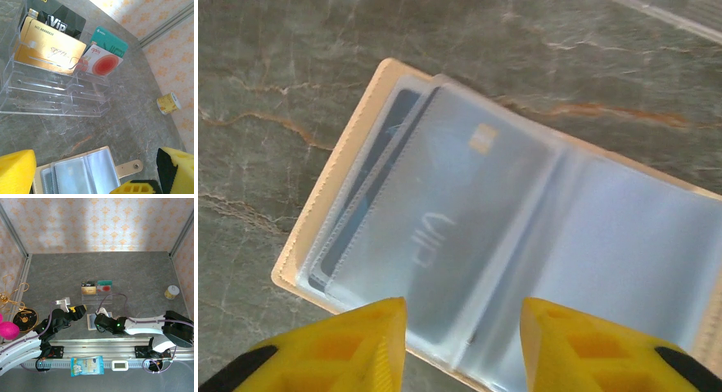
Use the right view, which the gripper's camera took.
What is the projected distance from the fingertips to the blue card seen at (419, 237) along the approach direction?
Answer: 3.4 centimetres
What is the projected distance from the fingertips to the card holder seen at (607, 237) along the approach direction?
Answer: 3.1 centimetres
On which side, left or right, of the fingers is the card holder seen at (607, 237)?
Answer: Right
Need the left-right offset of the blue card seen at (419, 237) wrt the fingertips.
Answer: 1.7 centimetres left
